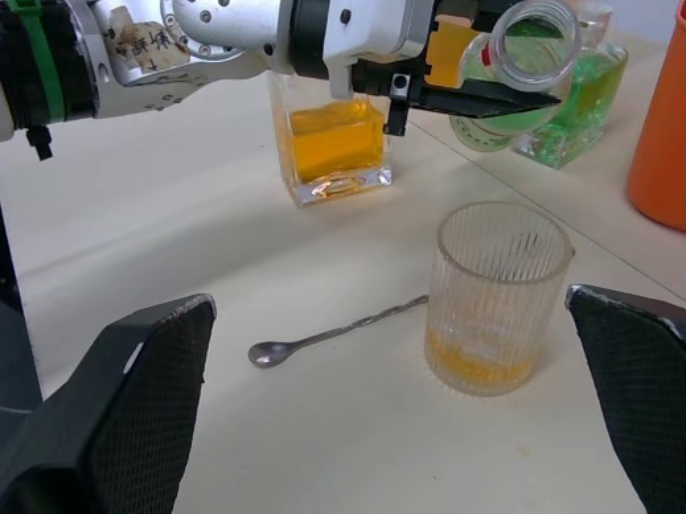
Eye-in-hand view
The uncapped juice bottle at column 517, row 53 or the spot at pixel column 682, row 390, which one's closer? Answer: the spot at pixel column 682, row 390
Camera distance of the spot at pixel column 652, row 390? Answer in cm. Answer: ~7.6 cm
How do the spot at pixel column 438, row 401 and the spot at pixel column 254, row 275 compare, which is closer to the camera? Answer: the spot at pixel column 438, row 401
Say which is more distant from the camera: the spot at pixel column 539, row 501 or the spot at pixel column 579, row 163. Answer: the spot at pixel column 579, row 163
